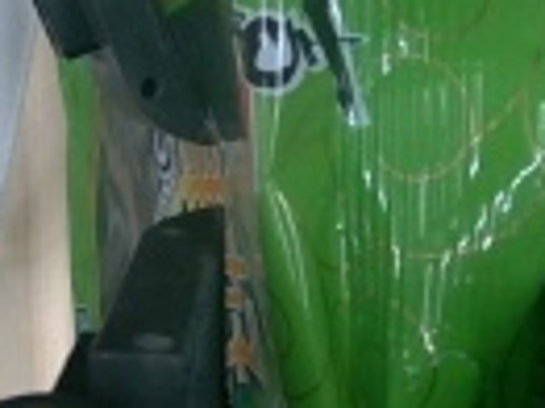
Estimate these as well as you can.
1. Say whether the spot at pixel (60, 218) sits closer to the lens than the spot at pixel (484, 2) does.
No.
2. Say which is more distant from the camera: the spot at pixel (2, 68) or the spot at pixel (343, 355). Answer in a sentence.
The spot at pixel (2, 68) lies farther out.
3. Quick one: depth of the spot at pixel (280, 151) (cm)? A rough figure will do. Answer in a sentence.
It's about 8 cm away.
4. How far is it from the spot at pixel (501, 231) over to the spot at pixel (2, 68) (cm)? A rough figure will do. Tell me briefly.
About 19 cm apart.
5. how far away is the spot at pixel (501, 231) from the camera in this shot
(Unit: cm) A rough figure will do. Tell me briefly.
8 cm from the camera.
